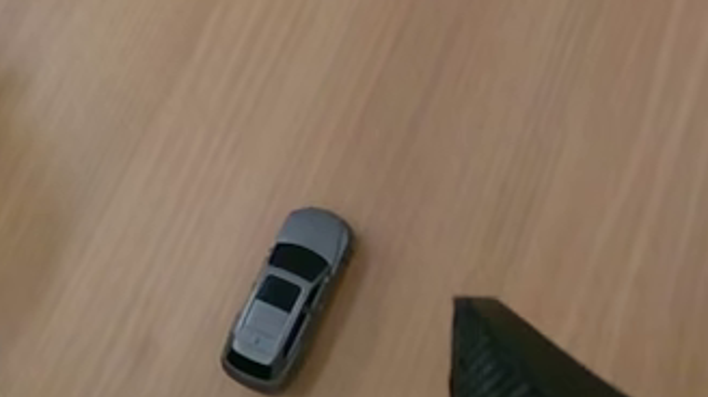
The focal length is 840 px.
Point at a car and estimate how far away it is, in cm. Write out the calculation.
Position in the image: (262, 352)
Opposite edges: (248, 384), (327, 212)
Apparent size = sqrt((327 - 248)^2 + (384 - 212)^2) = 189 px
True size ≈ 6.6 cm
Depth = focal length * true size / apparent size = 840 * 6.6 / 189 = 29.3 cm
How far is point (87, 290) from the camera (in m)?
0.331
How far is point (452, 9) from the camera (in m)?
0.353
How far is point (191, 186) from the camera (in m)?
0.342
